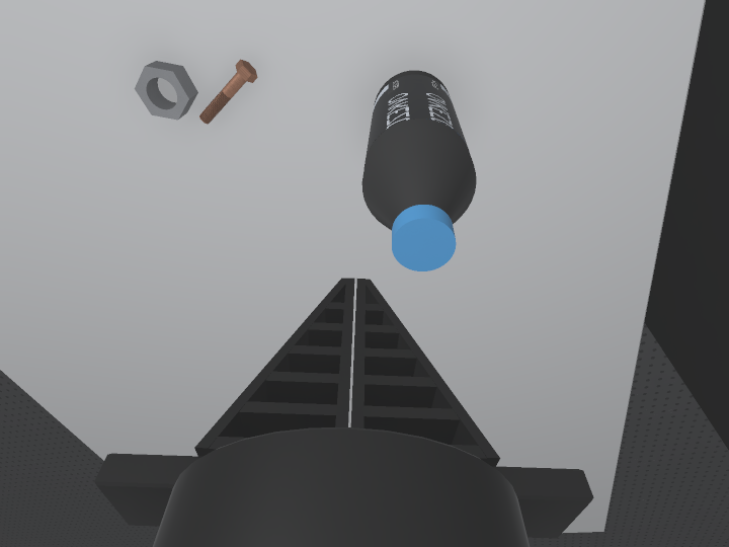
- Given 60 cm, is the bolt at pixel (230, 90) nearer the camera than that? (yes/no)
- Yes
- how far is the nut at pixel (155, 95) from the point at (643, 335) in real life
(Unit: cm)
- ~151.3 cm
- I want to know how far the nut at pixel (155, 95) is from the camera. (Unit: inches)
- ~14.1 in
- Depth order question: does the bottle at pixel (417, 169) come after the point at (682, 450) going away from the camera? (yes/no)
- No
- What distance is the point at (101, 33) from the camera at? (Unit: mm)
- ~340 mm
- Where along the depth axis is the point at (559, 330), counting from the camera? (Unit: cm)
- ~50.4 cm
